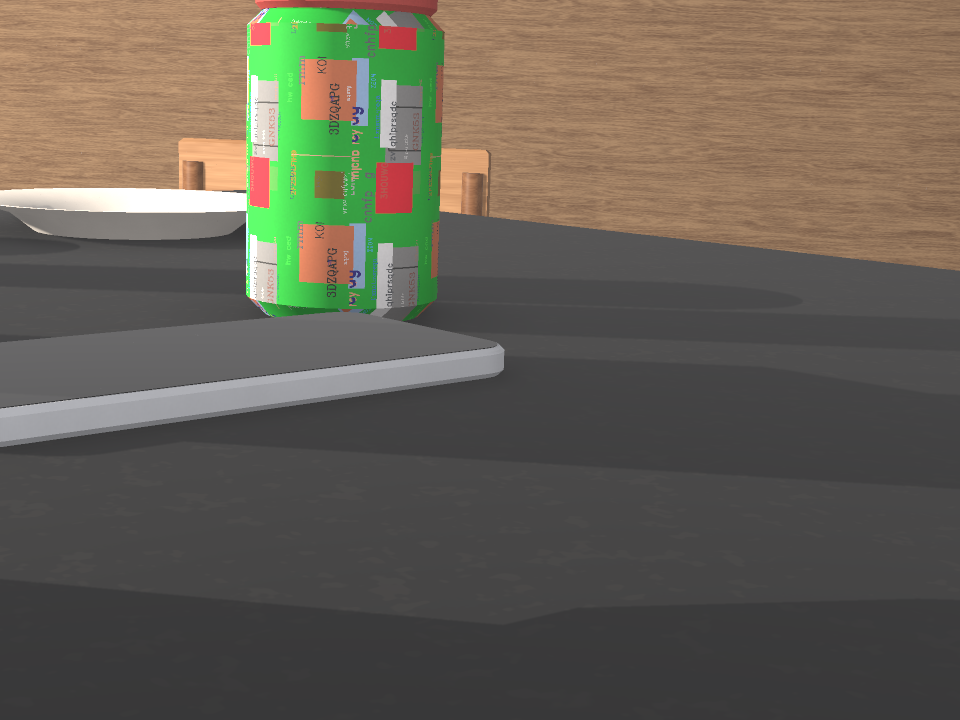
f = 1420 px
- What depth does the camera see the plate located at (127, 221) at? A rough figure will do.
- 685 millimeters
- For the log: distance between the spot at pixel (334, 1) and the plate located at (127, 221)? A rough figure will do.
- 277 millimeters
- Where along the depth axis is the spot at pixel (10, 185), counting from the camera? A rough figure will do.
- 2938 millimeters
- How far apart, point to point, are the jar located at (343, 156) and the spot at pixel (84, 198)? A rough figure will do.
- 394 millimeters
